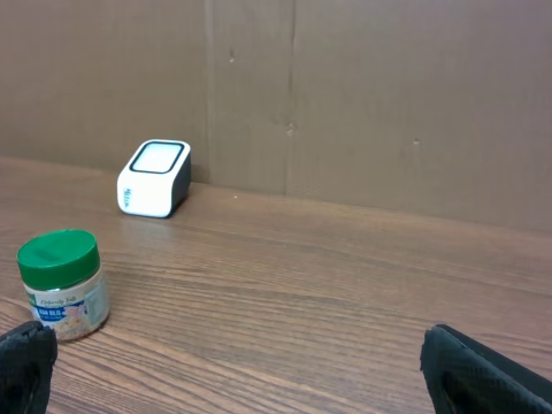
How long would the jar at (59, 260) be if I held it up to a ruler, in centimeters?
9.8 cm
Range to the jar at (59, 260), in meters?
0.313 m
